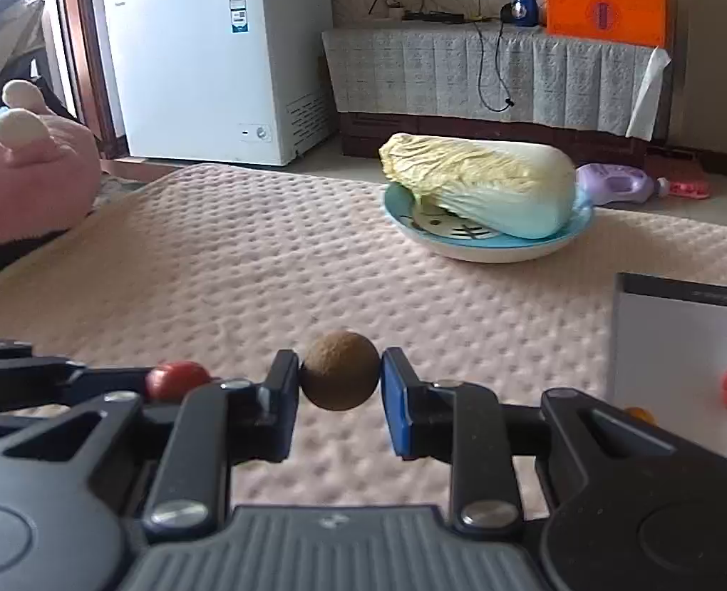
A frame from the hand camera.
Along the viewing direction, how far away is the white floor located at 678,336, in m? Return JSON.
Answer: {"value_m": 0.331}
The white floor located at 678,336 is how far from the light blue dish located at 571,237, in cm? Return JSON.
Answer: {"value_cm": 13.4}
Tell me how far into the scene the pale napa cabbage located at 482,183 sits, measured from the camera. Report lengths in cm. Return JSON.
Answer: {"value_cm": 45.3}
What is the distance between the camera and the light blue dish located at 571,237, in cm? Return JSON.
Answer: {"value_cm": 42.5}
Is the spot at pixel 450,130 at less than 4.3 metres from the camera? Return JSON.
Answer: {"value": true}
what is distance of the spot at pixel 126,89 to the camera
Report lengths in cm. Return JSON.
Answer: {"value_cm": 200.2}
